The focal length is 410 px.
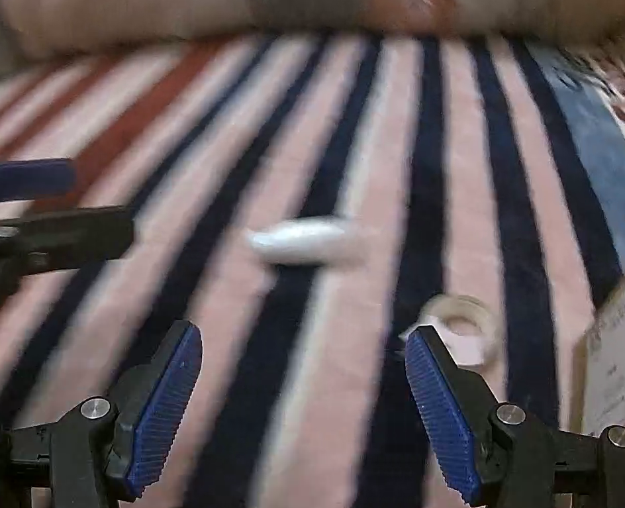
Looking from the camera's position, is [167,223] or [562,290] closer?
[562,290]

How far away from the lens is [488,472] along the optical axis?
0.210 ft

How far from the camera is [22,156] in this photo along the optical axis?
344 millimetres

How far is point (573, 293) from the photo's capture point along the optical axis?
0.678 feet

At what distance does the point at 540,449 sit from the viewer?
6.4 centimetres

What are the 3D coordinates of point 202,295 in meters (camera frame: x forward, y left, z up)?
(0.226, 0.062, -0.024)

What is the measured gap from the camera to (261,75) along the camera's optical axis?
418mm

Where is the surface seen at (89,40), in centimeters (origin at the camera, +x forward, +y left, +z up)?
(49.3, 34.2, 32.2)

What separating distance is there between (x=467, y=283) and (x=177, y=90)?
36.0 centimetres

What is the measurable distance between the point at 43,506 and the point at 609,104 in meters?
0.58

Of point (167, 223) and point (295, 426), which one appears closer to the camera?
point (295, 426)

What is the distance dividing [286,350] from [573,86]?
439mm

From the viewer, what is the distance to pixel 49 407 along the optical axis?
176 millimetres

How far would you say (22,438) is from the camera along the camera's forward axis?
2.55 inches

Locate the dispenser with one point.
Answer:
[462, 322]

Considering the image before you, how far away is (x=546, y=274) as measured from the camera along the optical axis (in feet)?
0.71

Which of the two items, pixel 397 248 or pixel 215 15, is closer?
pixel 397 248

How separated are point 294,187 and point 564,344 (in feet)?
0.66
